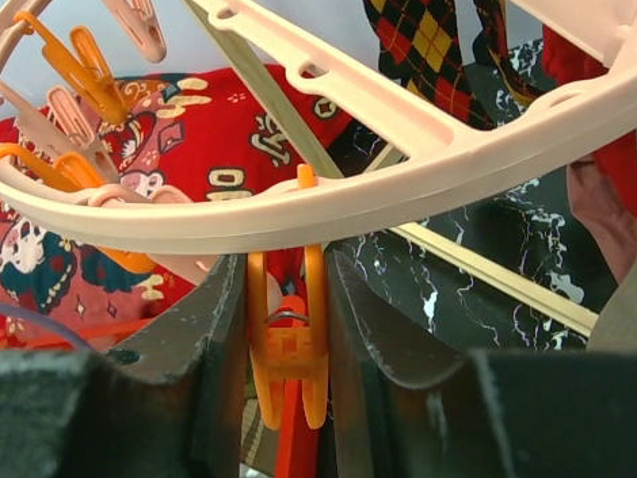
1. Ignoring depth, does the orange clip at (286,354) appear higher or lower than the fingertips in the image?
The orange clip at (286,354) is lower in the image.
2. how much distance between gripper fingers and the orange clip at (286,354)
The fingertips are 0.030 meters from the orange clip at (286,354).
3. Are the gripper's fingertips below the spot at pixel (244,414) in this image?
No.
